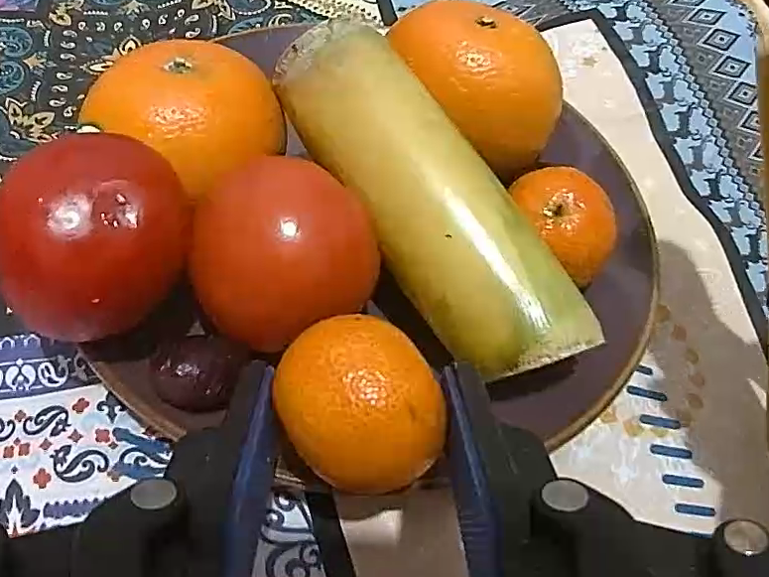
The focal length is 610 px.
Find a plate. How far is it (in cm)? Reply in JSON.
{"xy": [562, 397], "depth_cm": 15.0}
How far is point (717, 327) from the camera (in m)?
0.190
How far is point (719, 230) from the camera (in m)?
0.212
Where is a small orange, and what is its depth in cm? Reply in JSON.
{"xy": [358, 401], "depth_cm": 9.8}
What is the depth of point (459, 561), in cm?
13.4
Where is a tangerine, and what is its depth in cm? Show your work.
Pixel: (490, 70)
Endpoints: (434, 0), (547, 141)
Apparent size = √((547 - 434)² + (141 - 0)²) = 181 px
Physical size ≈ 6.0 cm
Depth = focal length × physical size / apparent size = 610 × 6.0 / 181 = 20.2 cm
